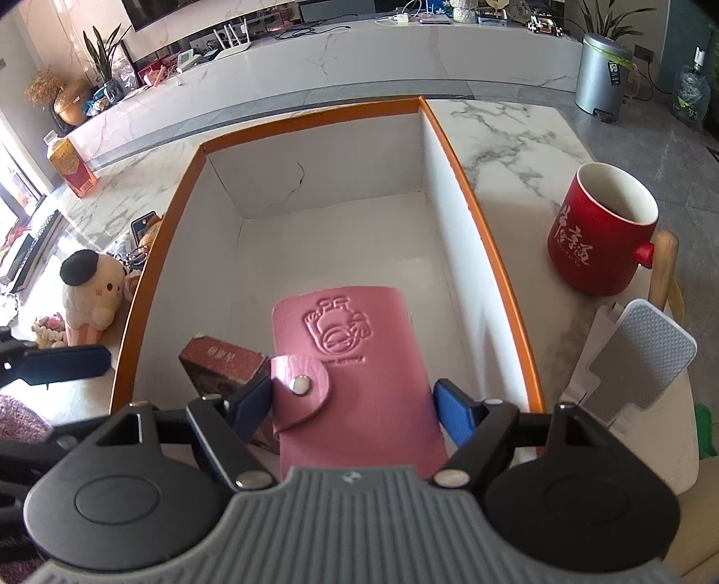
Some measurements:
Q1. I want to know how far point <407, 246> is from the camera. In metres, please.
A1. 0.320 metres.

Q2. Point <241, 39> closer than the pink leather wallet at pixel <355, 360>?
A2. No.

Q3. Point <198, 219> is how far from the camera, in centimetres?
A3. 26.8 centimetres.

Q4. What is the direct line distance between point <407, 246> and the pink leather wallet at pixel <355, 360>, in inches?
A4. 8.2 inches.

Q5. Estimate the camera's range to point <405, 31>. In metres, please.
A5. 1.140 metres.

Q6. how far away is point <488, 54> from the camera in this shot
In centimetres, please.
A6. 116.2 centimetres.

